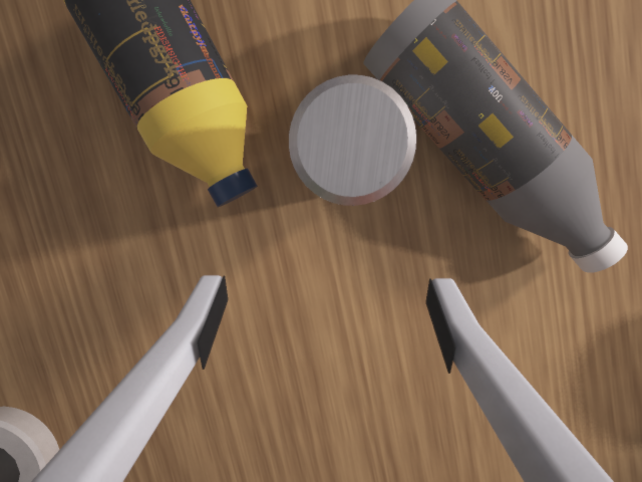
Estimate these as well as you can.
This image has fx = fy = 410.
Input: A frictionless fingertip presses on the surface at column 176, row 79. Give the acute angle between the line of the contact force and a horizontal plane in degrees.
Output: Around 73 degrees
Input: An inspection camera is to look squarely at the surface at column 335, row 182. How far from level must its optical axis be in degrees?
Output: Around 90 degrees
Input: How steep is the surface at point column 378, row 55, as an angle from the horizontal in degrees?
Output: Around 57 degrees
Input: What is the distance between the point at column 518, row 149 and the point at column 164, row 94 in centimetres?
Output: Around 20 centimetres
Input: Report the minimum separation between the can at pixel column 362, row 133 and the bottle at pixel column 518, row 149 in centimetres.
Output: Around 2 centimetres
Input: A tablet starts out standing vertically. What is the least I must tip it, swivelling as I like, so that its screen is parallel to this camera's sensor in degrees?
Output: Around 80 degrees
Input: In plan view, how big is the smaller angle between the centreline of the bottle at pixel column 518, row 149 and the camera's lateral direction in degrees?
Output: Around 46 degrees
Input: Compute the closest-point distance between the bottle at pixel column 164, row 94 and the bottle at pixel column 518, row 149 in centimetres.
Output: Around 8 centimetres
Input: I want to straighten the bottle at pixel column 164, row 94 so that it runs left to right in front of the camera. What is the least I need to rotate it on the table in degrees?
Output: Around 62 degrees
